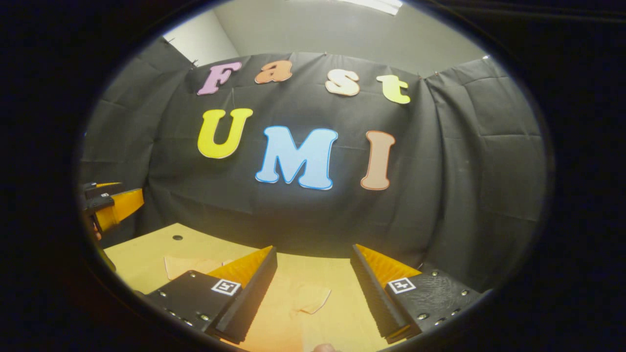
Question: I'm checking: point 190,246 further than 20 cm from the camera?
(A) Yes
(B) No
Answer: A

Question: I'd like the distance from the camera to point 312,208.
(A) 375.1 cm
(B) 210.3 cm
(C) 66.1 cm
(D) 117.9 cm
Answer: C

Question: What's the distance to point 191,211 from the camera position?
(A) 35.2 cm
(B) 63.2 cm
(C) 113.5 cm
Answer: B

Question: What is the depth value of point 315,120?
(A) 33.4 cm
(B) 70.7 cm
(C) 15.8 cm
(D) 7.5 cm
Answer: B

Question: At what distance from the camera does point 233,220 appear?
(A) 231.1 cm
(B) 34.2 cm
(C) 122.3 cm
(D) 64.7 cm
Answer: D

Question: Estimate how far from the lens point 388,239 is.
(A) 305.6 cm
(B) 65.6 cm
(C) 109.5 cm
(D) 183.0 cm
Answer: B

